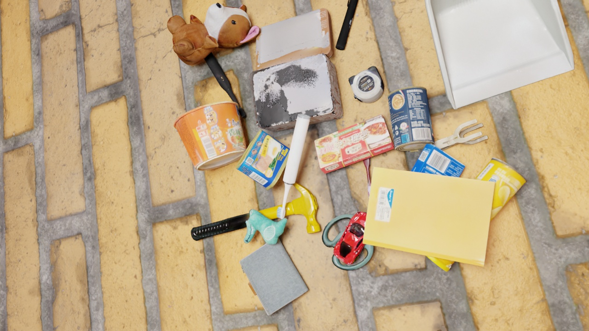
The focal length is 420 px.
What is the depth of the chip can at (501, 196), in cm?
75.7
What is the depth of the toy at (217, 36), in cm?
97.5
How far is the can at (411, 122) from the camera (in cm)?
81.6
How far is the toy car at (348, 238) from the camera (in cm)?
81.6
